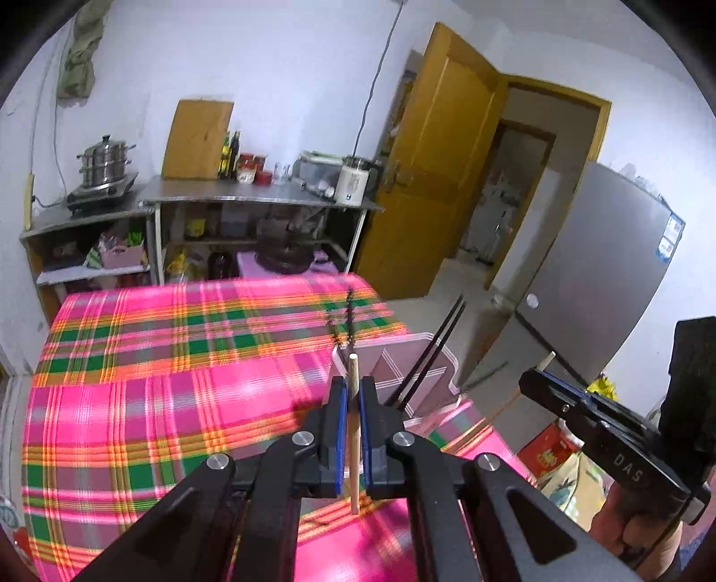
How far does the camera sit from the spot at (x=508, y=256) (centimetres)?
272.0 cm

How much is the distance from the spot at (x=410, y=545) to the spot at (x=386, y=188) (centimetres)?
154.7 cm

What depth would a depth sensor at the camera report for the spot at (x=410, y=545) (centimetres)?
24.0 cm

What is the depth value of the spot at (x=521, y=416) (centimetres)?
115.4 cm

